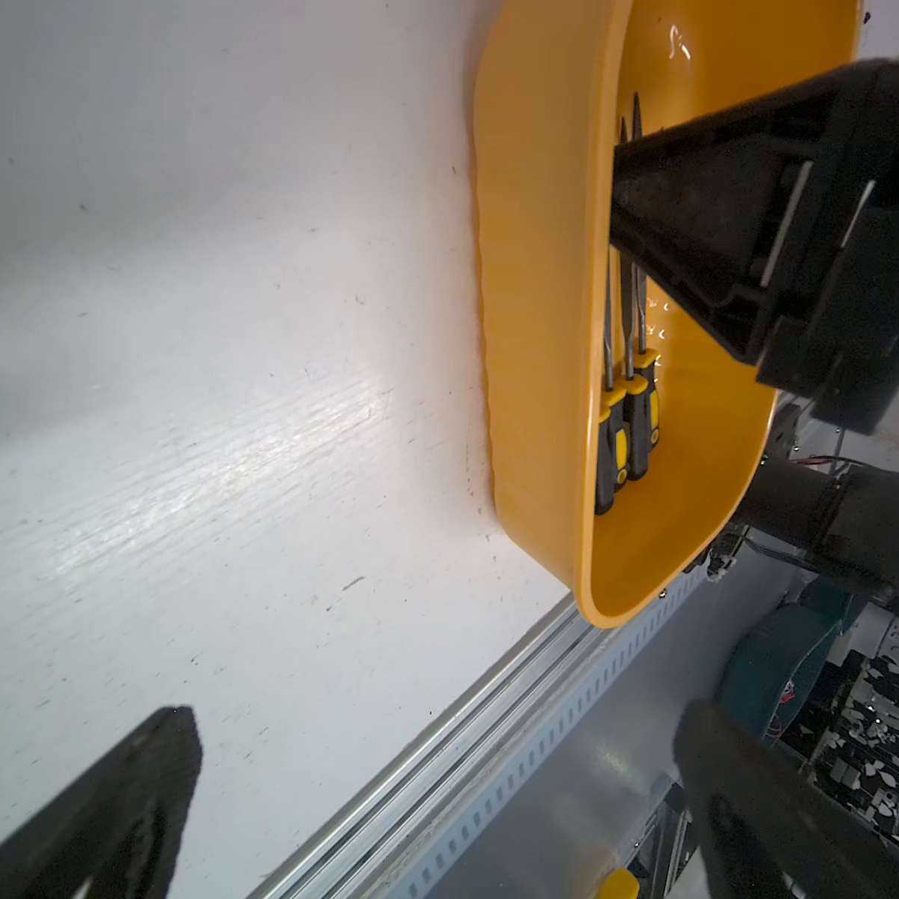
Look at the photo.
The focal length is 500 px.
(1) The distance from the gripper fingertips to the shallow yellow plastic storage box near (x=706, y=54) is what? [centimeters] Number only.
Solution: 28.5
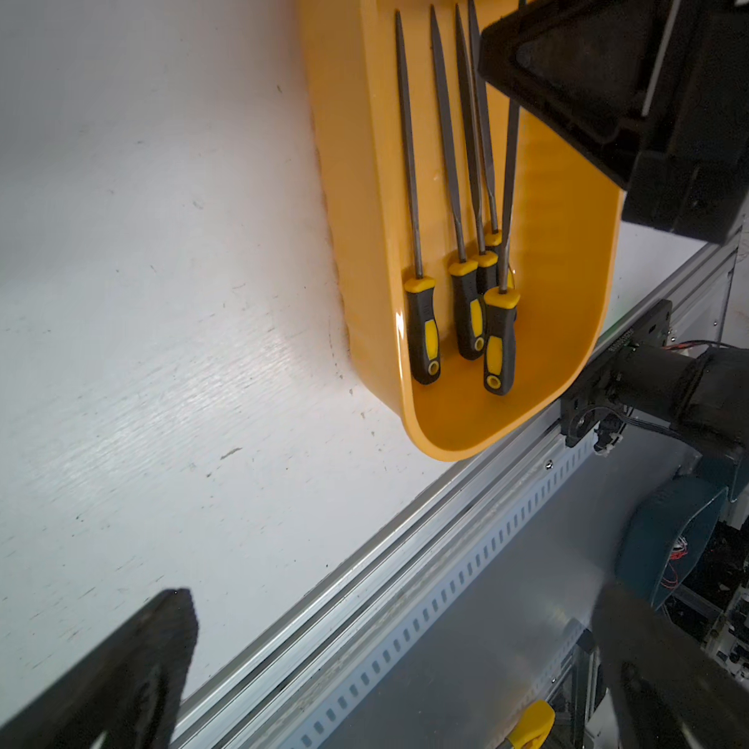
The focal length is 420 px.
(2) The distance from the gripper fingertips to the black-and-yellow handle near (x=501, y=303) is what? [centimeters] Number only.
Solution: 18.3
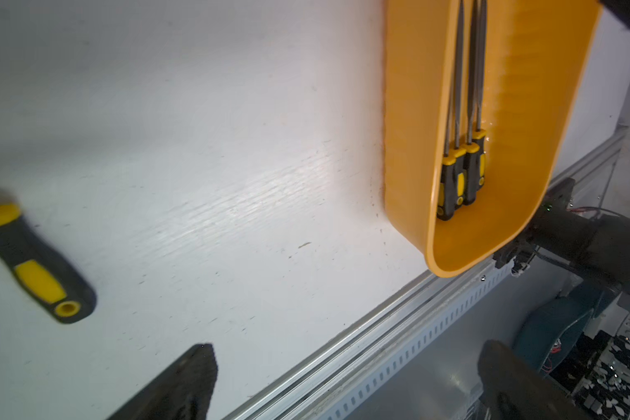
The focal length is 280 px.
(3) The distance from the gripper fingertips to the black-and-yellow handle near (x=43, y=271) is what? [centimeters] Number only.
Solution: 14.1
